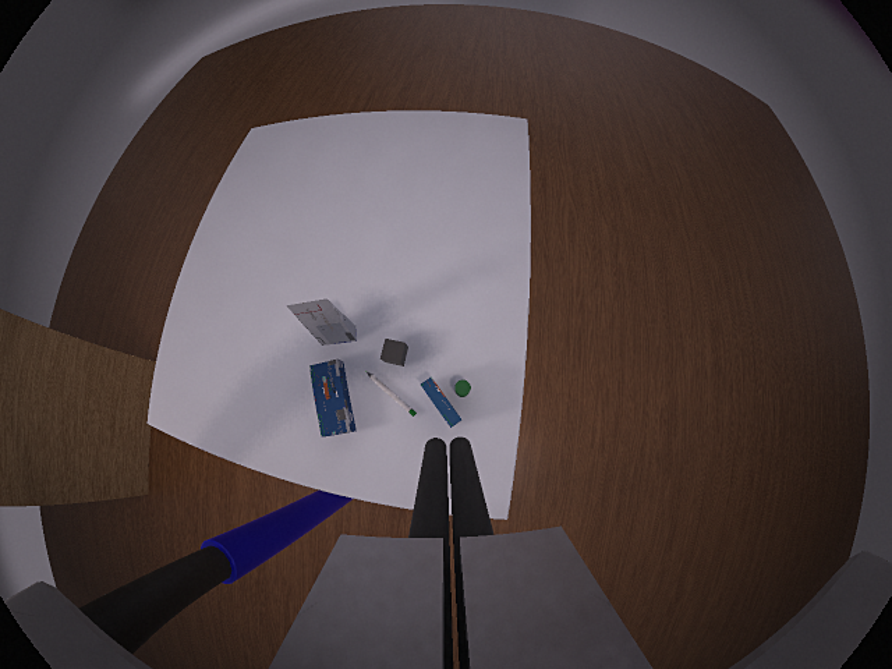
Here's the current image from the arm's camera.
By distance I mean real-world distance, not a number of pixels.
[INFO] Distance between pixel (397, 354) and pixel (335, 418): 5 inches
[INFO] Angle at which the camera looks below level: 75°
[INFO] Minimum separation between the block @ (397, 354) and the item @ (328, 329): 2 inches
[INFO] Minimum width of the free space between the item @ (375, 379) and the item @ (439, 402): 1 inch
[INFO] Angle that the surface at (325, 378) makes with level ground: 0°
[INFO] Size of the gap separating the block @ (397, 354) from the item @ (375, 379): 1 inch
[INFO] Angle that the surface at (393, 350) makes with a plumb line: 89°
